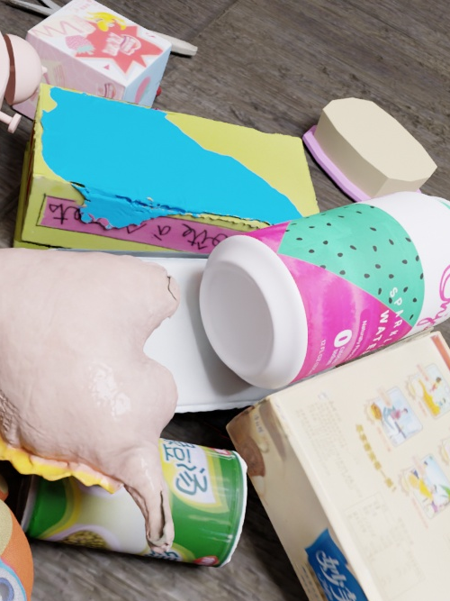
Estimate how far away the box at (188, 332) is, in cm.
53.2
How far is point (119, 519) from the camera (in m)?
0.432
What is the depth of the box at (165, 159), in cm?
63.9
